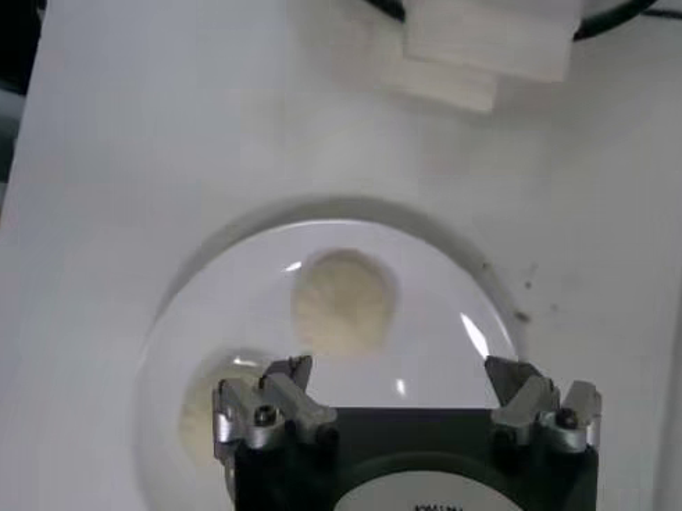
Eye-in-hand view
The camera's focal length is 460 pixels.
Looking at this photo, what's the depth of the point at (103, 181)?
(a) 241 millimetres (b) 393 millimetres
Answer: (b)
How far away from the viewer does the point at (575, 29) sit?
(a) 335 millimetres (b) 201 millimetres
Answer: (b)
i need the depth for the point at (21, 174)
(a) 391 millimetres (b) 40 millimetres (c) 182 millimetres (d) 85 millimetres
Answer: (a)
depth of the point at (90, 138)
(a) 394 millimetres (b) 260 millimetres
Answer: (a)
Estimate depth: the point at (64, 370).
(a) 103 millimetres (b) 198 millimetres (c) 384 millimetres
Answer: (c)
